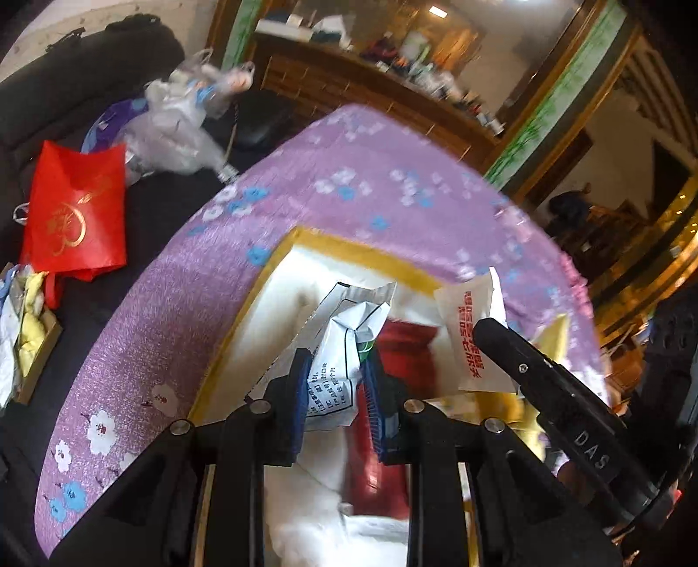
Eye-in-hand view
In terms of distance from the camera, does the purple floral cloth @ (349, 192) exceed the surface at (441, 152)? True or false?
False

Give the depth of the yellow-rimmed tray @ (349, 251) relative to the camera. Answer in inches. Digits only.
8.1

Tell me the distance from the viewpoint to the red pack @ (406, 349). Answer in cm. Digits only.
19.4

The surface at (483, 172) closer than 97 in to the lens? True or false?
True

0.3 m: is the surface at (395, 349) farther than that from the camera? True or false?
False

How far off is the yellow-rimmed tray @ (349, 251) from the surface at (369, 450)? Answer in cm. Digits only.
14.2

